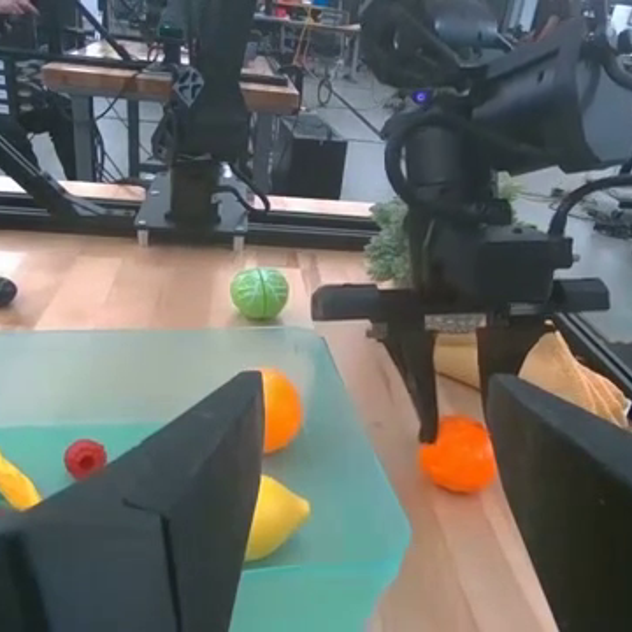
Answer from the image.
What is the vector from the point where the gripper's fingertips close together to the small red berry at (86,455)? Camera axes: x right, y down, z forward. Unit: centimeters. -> -14.2, 6.5, 21.9
